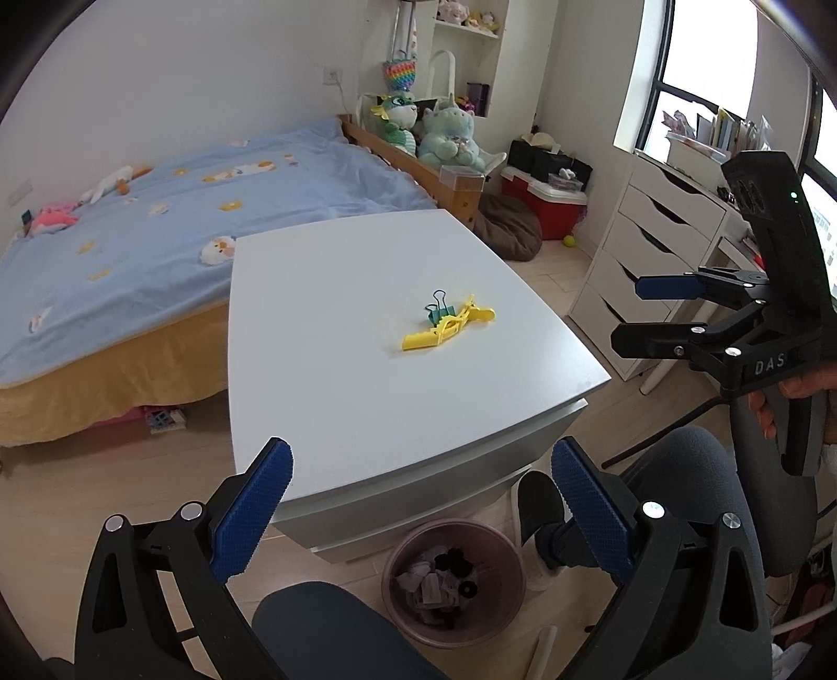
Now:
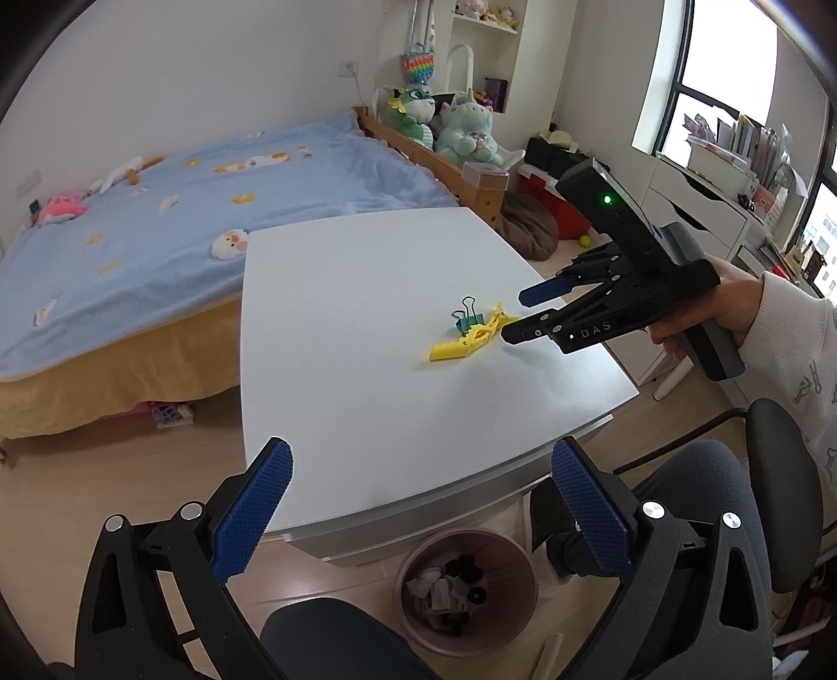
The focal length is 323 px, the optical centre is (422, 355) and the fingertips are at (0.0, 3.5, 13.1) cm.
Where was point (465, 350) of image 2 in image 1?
[436, 340]
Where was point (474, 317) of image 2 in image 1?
[445, 309]
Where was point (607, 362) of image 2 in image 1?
[576, 346]
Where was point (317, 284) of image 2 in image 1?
[299, 285]
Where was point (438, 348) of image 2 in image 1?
[410, 338]
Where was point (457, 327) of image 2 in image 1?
[429, 319]
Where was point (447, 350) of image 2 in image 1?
[419, 339]
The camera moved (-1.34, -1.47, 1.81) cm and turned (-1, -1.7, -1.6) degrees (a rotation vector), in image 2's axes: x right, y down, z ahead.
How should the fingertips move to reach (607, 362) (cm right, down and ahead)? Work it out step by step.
Same point in image 1: (576, 346)
Lens distortion: too large to triangulate
Estimated depth ≈ 29.2 cm
Right of the camera ≈ 19.0 cm
Down from the camera ≈ 0.7 cm
From the fingertips = (right, down, depth) - fingertips = (19.0, 0.7, 29.2) - (0.0, 3.5, 13.1) = (19.0, -2.8, 16.1) cm
If I closed now, would that point be between the fingertips? no
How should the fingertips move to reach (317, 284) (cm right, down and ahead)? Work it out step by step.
Same point in image 1: (299, 285)
Lens distortion: small
With the camera's turn undone = (299, 285) rotated by (1, 1.7, 1.6) degrees = (311, 277)
Shift in y = 277 - 284 = -7 px, too small to triangulate
Estimated depth ≈ 31.8 cm
Right of the camera ≈ -11.0 cm
Down from the camera ≈ -7.3 cm
From the fingertips = (right, down, depth) - fingertips = (-11.0, -7.3, 31.8) - (0.0, 3.5, 13.1) = (-11.0, -10.8, 18.7) cm
If I closed now, would that point be between the fingertips? no
